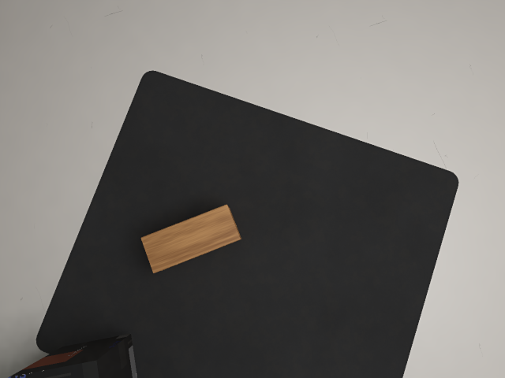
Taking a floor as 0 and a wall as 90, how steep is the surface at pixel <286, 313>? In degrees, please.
around 0 degrees
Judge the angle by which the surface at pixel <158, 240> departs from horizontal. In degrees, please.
around 0 degrees
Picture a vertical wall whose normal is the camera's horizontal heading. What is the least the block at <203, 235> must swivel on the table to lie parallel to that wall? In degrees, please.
around 21 degrees
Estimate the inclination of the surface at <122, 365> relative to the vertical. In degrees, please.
around 0 degrees
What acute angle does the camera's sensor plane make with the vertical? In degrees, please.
around 83 degrees
